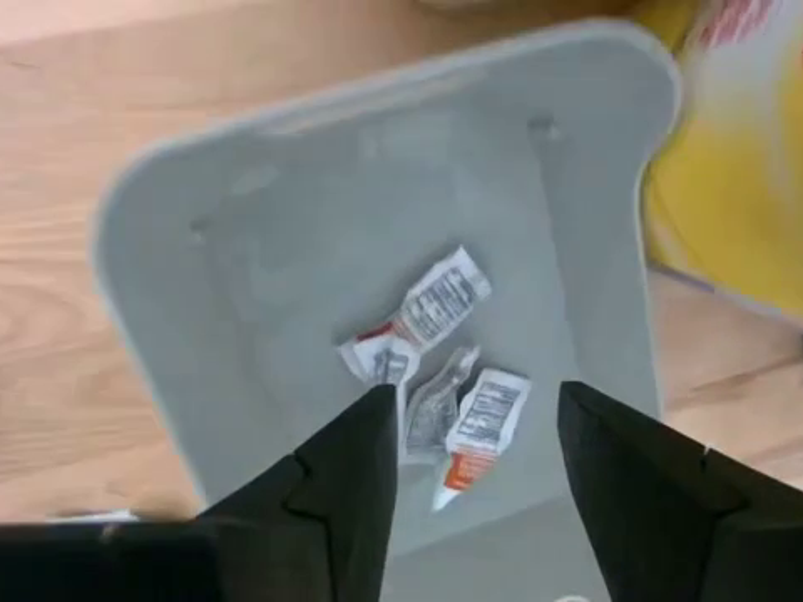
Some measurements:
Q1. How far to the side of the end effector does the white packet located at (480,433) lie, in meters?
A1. Right: 0.013 meters

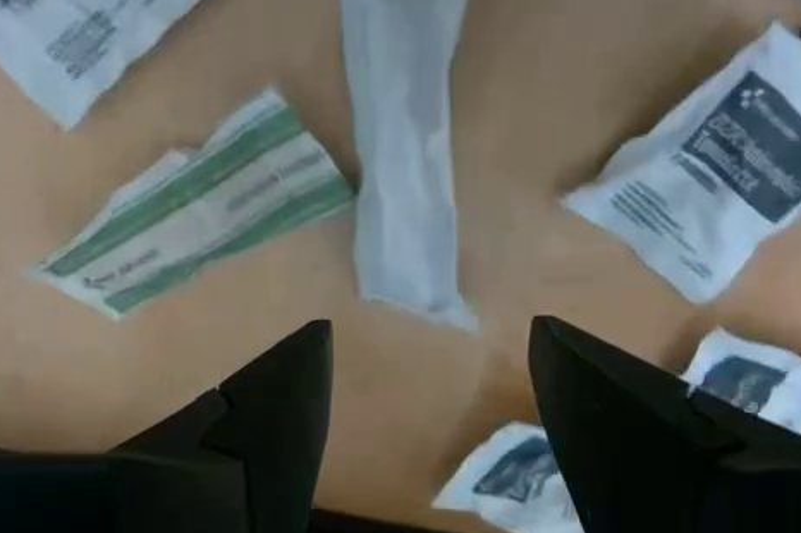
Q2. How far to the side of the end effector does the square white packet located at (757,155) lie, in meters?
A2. Right: 0.074 meters

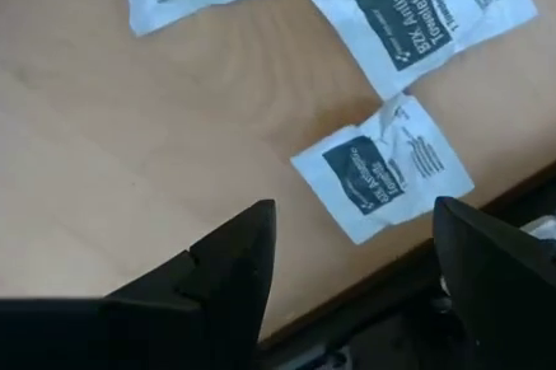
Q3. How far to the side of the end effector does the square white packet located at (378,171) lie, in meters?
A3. Right: 0.014 meters

